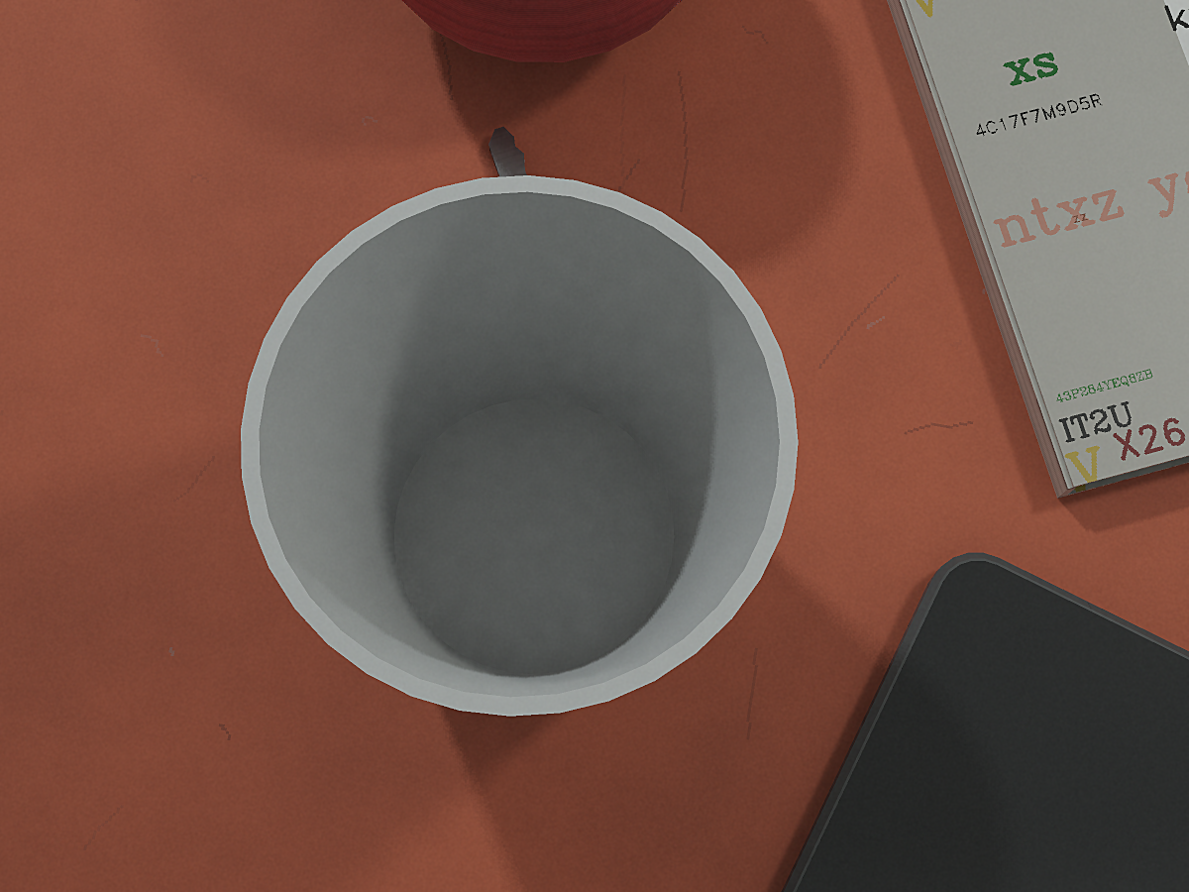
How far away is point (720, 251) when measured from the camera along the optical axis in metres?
0.400

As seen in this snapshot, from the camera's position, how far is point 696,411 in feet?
1.139

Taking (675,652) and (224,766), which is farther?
(224,766)

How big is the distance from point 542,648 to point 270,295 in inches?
3.82

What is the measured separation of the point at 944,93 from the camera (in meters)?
0.398

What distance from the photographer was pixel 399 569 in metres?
0.379

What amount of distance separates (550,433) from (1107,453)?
0.115m

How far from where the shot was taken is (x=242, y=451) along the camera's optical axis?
0.301 metres

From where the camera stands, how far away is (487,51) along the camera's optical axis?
1.255 ft

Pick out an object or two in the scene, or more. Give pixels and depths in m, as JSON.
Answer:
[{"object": "cup", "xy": [518, 445], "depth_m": 0.385}]

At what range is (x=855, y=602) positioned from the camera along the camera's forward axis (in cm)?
38.1

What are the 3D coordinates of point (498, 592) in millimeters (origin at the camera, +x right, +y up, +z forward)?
(-20, -30, 377)

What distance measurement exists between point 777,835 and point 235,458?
0.448 ft

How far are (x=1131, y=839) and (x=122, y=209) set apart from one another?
0.248m

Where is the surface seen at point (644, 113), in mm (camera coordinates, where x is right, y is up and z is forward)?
(11, 74, 408)

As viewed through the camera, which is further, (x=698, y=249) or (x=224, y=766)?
(x=224, y=766)

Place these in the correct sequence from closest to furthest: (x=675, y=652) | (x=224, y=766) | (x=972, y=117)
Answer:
(x=675, y=652)
(x=224, y=766)
(x=972, y=117)

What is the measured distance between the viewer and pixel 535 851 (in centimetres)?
36.9
